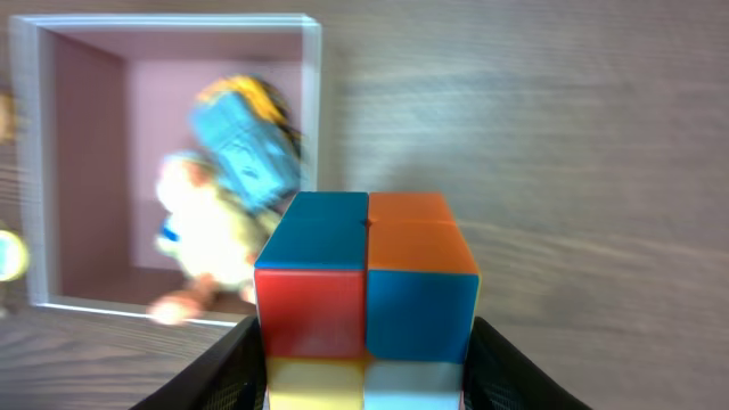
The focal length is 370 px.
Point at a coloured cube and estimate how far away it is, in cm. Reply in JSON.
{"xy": [424, 278], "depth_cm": 8.3}
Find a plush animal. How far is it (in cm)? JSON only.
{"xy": [213, 237], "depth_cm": 26.3}
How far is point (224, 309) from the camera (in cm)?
24.4
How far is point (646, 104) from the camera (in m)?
0.277
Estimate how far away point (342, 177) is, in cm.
31.2
